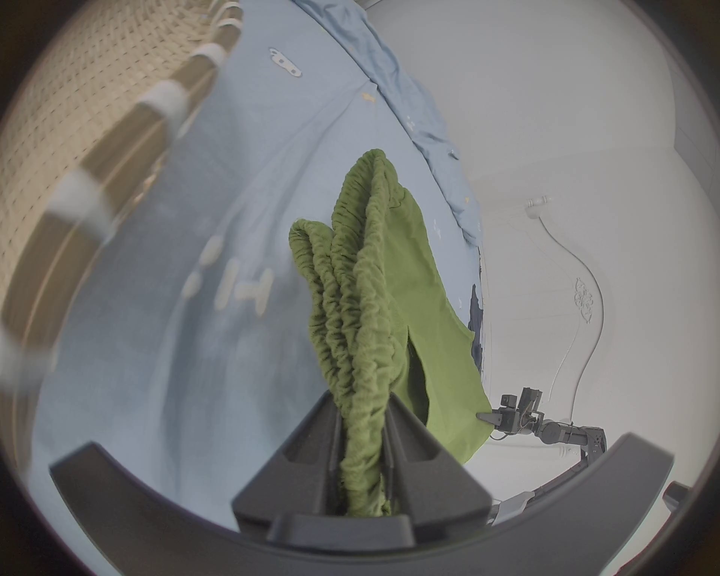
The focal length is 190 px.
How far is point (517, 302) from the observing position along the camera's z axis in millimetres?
840

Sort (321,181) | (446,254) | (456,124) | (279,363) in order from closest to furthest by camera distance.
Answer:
1. (279,363)
2. (321,181)
3. (446,254)
4. (456,124)

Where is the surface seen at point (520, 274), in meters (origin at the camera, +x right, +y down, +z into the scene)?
(0.879, -0.079, 0.875)

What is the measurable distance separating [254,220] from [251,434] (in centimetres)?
12.4

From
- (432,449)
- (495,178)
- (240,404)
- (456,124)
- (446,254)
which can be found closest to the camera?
(432,449)

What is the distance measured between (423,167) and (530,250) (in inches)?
36.25

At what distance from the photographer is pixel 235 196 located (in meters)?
0.10

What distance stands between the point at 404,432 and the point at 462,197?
2.484 ft

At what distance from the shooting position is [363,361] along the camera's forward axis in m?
0.07

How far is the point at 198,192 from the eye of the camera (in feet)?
0.26

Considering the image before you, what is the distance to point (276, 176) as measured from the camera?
4.65 inches

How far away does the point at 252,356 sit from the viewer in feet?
0.31

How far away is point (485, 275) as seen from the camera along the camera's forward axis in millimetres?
1011

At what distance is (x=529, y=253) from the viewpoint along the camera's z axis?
875mm

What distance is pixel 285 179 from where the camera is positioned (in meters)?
0.12

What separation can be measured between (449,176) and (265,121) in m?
0.60

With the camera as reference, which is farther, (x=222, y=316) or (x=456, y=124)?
(x=456, y=124)

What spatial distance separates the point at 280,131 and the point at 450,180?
23.56 inches

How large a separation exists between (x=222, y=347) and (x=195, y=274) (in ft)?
0.13

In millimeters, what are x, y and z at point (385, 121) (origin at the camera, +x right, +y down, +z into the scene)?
(49, -322, 302)

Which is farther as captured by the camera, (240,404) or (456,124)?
(456,124)

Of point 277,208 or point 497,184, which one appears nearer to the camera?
point 277,208

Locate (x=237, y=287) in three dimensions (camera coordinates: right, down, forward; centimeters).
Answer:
(-6.5, -0.1, 9.3)
